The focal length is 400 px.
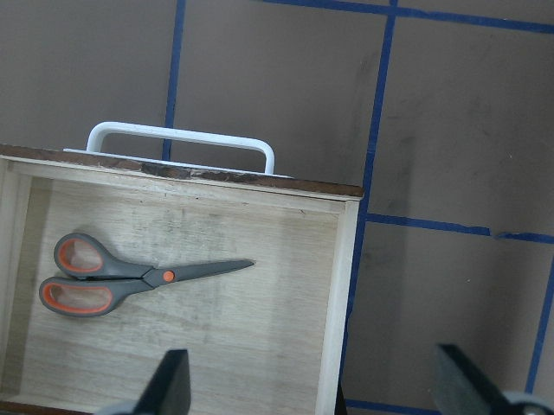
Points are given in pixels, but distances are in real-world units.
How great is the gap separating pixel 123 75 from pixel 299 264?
309 millimetres

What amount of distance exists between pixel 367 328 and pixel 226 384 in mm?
198

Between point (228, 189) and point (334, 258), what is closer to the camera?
point (228, 189)

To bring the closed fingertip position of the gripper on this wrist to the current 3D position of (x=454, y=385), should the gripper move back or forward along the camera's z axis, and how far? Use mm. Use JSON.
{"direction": "back", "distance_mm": 32}

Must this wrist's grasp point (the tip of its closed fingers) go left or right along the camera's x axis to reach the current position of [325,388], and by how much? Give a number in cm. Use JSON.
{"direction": "right", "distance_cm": 2.6}

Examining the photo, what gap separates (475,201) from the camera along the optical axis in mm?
473

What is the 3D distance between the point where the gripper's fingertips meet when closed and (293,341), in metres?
0.22

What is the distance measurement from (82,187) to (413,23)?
1.307ft

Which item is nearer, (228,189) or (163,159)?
(228,189)

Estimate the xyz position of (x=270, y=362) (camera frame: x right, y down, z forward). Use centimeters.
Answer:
(-1.1, 14.7, 37.3)

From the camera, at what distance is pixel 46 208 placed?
387 mm

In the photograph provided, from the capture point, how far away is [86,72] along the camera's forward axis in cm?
47.5

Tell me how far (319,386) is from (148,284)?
183 mm

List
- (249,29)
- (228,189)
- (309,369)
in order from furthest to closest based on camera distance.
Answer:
(249,29) → (309,369) → (228,189)

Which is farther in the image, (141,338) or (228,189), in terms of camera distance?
(141,338)

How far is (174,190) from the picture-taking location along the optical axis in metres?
0.35

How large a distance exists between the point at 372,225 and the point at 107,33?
0.39 m

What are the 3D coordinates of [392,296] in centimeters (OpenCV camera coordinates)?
(13.4, 11.3, 48.7)

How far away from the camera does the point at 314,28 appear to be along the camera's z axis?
460mm

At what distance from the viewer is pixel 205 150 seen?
48.0 centimetres

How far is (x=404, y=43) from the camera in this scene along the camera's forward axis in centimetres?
45.8

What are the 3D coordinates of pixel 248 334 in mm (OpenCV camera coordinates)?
(-31, 121, 375)

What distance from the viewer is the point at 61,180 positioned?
0.39m

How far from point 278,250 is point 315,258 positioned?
3.6cm

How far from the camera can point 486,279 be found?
481 millimetres

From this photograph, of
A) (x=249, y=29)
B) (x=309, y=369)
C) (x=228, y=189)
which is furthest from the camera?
(x=249, y=29)

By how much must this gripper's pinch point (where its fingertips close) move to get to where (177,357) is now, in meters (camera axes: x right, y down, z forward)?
(-0.046, -0.008, -0.024)
